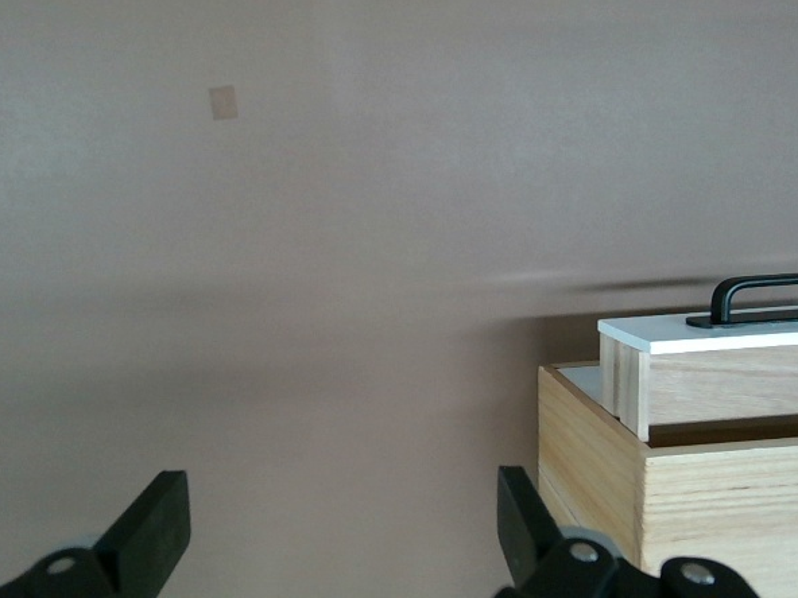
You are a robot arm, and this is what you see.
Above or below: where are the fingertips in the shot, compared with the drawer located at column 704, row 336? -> below
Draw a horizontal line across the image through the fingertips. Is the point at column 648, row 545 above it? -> no
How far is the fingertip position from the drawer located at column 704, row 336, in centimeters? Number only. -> 31.2
